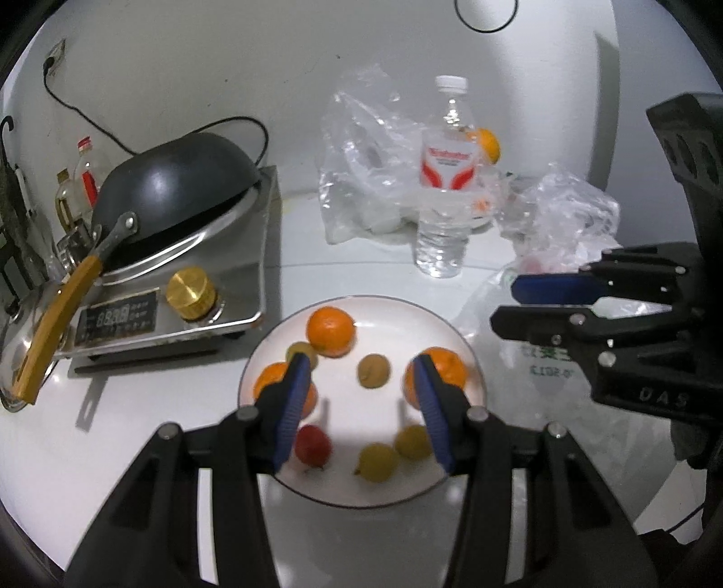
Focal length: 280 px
Grasp planning: width of the orange seen at column 330, row 327?
~39 mm.
Which object has the greater depth, the red tomato seen at column 312, row 448 or the orange seen at column 330, row 327?
The orange.
Guess how far the white plate seen at column 355, row 415 is from the lens.
~189 mm.
